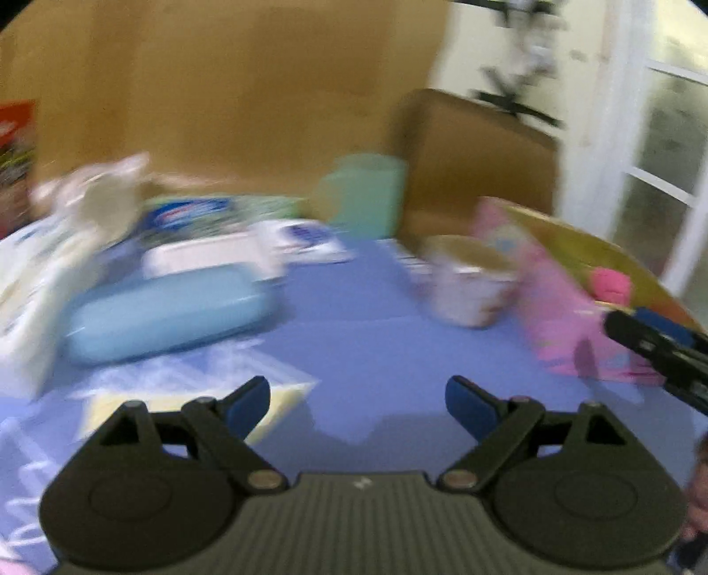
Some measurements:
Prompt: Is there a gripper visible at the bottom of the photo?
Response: Yes, a dark gripper is visible at the bottom.

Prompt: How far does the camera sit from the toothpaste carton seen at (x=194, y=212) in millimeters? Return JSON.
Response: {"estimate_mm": 335}

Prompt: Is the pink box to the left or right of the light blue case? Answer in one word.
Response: Right

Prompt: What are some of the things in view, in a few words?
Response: Blue case, green cup, pink box, packets

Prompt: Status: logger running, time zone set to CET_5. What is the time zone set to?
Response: The time zone is set to CET_5.

